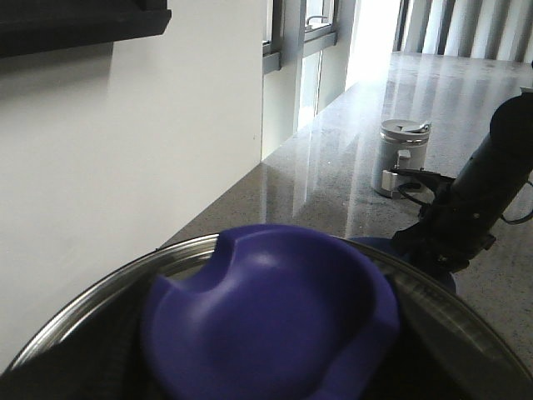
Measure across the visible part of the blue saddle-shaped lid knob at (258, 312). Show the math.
True size ~ 5.6 cm
Edges: (143, 312), (397, 312)
Apparent size = 397 - 143 = 254 px
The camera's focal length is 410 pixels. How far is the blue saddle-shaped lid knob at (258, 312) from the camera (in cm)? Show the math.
Depth = focal length * true size / apparent size = 410 * 5.6 / 254 = 9.0 cm
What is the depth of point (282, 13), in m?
1.615
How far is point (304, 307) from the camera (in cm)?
10.0
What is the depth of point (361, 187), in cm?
79.8
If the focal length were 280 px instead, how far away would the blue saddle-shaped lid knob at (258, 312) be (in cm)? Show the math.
Depth = focal length * true size / apparent size = 280 * 5.6 / 254 = 6.2 cm
